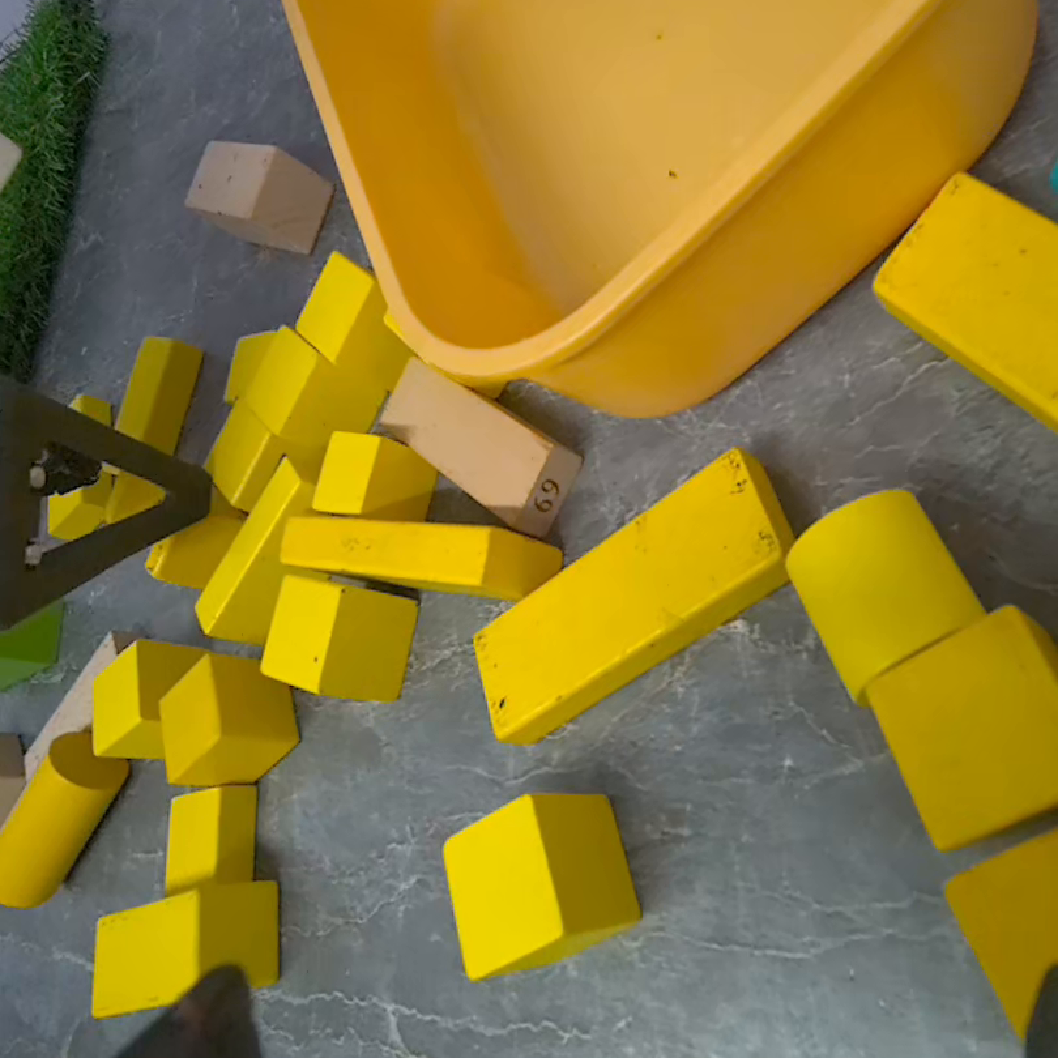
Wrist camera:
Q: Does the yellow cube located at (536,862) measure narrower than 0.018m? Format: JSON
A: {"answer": false}
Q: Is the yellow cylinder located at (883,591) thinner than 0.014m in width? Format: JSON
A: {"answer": false}
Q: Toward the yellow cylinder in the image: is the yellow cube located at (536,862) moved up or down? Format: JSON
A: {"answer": "up"}
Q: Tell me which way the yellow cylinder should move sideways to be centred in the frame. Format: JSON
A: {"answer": "left"}
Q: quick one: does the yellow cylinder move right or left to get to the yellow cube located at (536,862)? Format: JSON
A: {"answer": "left"}
